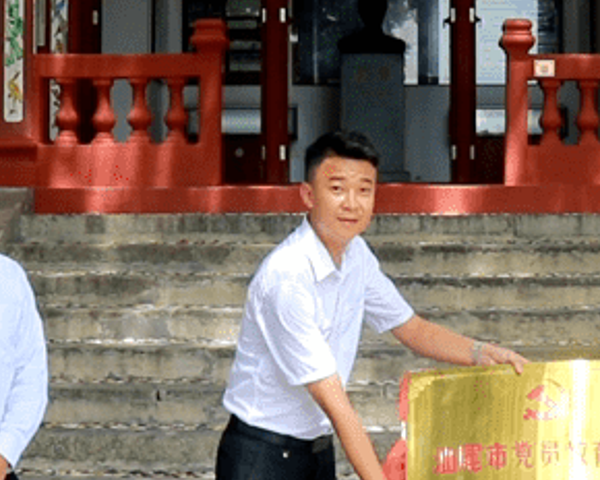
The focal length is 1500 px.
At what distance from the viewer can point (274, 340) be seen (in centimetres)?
323

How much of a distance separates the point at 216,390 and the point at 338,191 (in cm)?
364

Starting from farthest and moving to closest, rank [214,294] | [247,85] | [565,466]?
[247,85] > [214,294] > [565,466]

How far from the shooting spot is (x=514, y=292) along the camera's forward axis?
7.56m

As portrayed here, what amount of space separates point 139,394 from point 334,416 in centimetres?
374

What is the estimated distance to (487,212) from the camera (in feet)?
28.5

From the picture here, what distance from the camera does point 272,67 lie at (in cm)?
1075

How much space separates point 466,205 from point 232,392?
5.46 meters

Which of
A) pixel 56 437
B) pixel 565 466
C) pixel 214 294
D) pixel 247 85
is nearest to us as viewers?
pixel 565 466

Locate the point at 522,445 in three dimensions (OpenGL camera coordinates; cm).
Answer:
(47, -44, -317)

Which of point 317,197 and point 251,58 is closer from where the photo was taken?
point 317,197

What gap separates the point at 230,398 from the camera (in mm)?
3370

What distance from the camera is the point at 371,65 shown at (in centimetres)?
1419

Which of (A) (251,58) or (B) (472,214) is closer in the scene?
(B) (472,214)

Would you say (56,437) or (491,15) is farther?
(491,15)

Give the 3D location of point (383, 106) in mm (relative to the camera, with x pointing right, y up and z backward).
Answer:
(798, 1271, -14230)

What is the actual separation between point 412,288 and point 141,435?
1802 millimetres

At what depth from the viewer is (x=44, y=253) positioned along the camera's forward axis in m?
8.13

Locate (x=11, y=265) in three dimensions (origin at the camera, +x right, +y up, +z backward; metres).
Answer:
(-0.65, -0.06, -3.42)

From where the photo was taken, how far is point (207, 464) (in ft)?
20.8

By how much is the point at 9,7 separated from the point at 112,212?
4.42 feet

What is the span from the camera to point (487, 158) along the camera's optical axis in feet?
47.2

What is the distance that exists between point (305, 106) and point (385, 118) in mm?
850
